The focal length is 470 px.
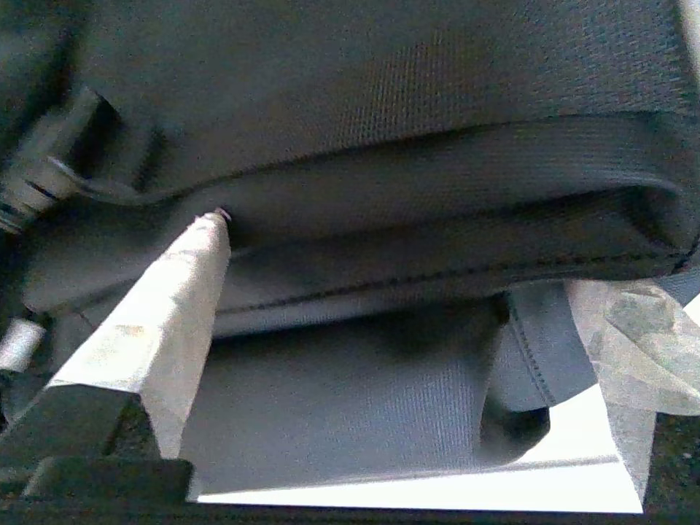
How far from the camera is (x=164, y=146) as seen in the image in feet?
0.588

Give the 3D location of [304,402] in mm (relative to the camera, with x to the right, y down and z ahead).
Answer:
(-17, 53, 177)

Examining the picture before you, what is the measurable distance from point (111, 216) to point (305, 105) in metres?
0.099

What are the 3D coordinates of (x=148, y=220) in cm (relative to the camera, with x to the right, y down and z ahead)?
(-7.8, -1.6, 17.9)

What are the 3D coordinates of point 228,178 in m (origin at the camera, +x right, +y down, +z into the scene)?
(-0.041, -0.029, 0.159)

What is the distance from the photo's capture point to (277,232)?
157mm

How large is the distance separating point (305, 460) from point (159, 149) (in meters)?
0.134

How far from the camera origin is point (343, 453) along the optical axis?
0.587 feet

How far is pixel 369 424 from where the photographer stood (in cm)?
17.2

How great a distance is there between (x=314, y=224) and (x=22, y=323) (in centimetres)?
15.7

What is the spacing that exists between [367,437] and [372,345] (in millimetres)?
36

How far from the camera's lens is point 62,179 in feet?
0.603

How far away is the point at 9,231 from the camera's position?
0.219 meters

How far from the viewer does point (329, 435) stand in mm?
178

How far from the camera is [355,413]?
0.567 ft

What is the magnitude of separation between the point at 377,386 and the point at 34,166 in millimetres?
159

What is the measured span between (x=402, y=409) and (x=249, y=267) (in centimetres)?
7.3

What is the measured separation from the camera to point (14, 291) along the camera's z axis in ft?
0.724
